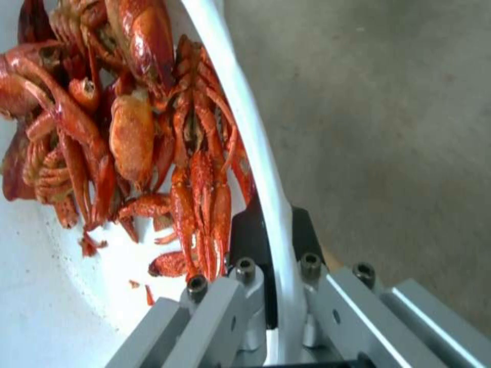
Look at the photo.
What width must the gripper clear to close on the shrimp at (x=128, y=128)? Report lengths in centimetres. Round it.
It's about 2 cm across.
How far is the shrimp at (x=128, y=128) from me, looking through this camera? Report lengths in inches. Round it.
I'd say 5 in.
